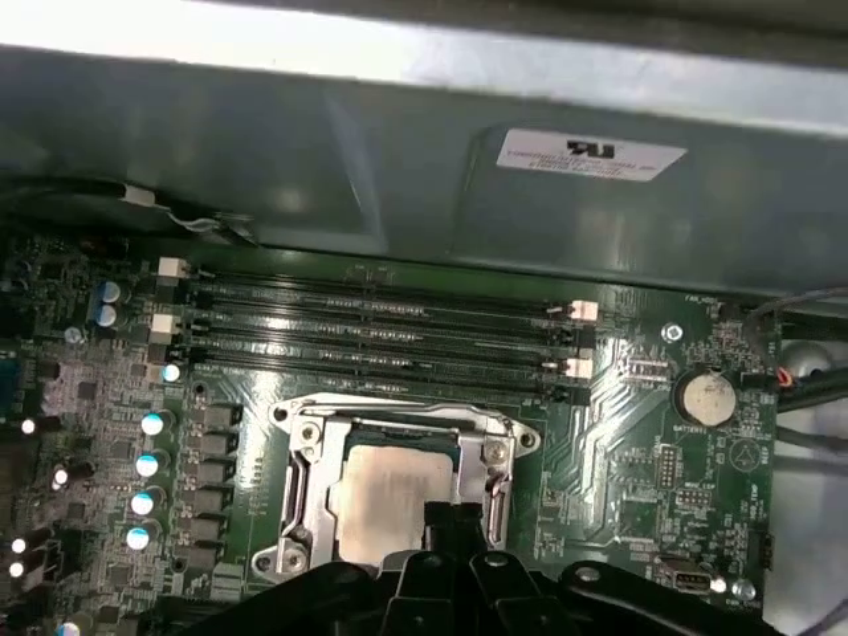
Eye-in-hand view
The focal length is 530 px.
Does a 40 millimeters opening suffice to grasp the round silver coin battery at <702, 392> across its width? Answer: Yes.
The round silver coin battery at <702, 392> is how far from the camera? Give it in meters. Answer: 0.196 meters.
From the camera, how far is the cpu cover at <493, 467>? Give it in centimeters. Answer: 19.3 centimeters.
